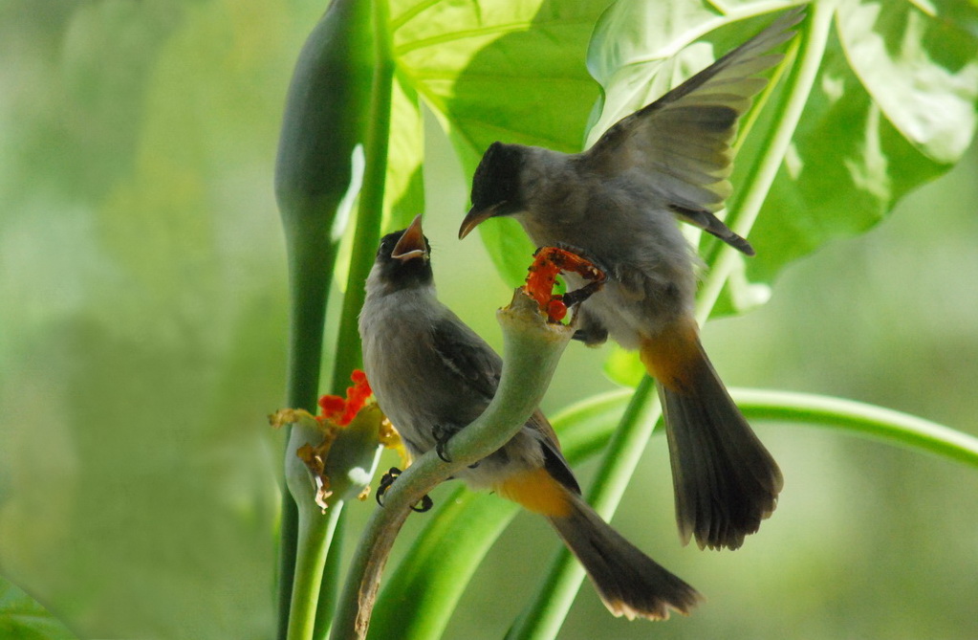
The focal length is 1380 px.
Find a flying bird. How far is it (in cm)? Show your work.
Position in the image: (658, 268)
Endpoints: (627, 120), (713, 546)
Size in pixels = sqrt((713 - 627)^2 + (546 - 120)^2) = 435 px
Actual size ≈ 15.5 cm
Depth = focal length * actual size / size in pixels = 1380 * 15.5 / 435 = 49.2 cm
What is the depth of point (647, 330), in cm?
50.5
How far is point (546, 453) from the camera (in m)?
0.47
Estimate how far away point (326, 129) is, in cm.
53.7
